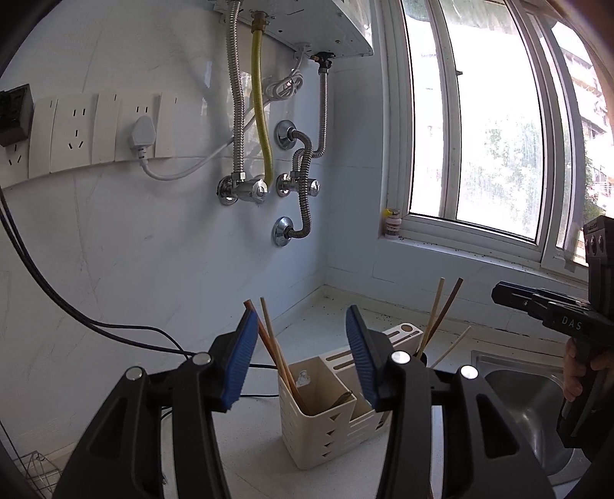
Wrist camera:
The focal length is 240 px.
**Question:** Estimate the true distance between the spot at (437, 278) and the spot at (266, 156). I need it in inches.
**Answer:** 20.1

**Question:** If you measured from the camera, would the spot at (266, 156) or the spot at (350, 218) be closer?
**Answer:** spot at (266, 156)

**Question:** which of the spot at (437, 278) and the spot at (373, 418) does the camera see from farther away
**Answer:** spot at (437, 278)

